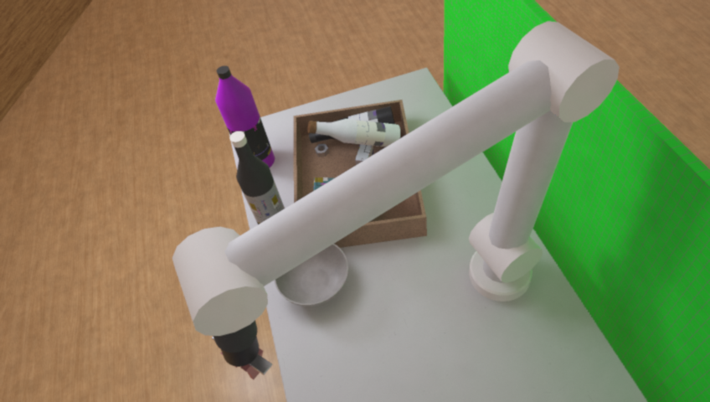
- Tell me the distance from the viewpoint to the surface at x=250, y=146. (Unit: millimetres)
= 1324
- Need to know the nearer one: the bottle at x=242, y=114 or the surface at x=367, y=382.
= surface at x=367, y=382
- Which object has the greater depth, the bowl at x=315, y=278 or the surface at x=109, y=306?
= surface at x=109, y=306
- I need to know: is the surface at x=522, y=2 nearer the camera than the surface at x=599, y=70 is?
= no
